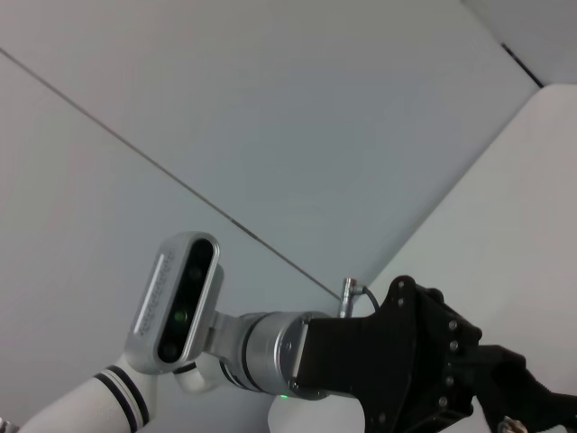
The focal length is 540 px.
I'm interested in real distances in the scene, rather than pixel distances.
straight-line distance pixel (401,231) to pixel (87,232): 421 mm.
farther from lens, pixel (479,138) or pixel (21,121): Pixel (479,138).
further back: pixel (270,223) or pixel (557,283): Pixel (270,223).
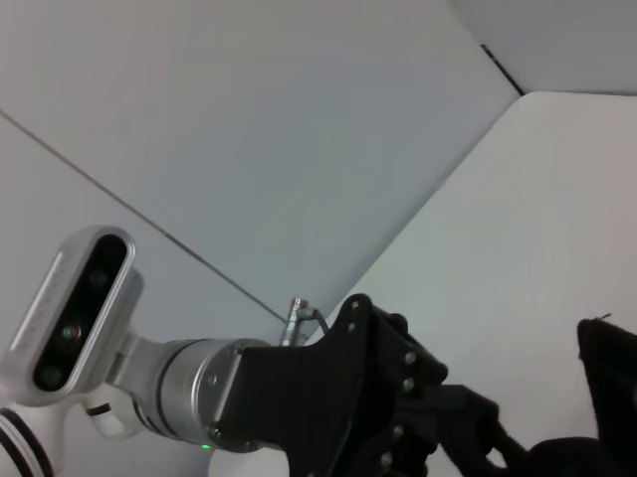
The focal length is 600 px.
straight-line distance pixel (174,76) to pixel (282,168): 153 mm.
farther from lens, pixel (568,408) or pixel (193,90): Pixel (193,90).
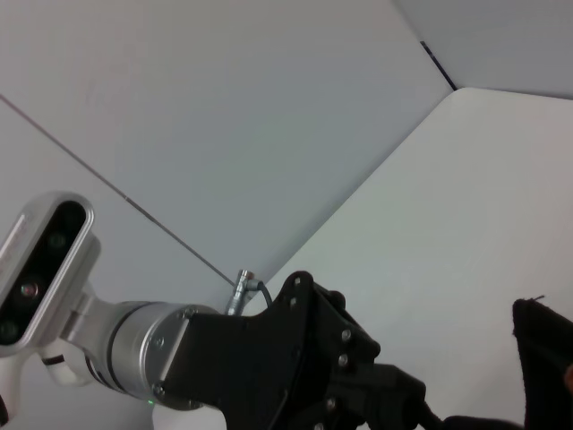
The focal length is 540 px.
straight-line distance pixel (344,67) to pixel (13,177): 414 mm.
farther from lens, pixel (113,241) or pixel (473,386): Pixel (113,241).
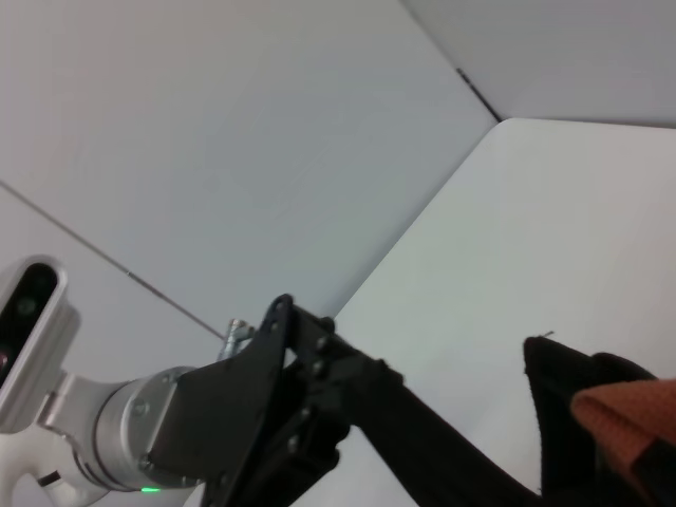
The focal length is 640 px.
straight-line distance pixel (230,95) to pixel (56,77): 162 mm.
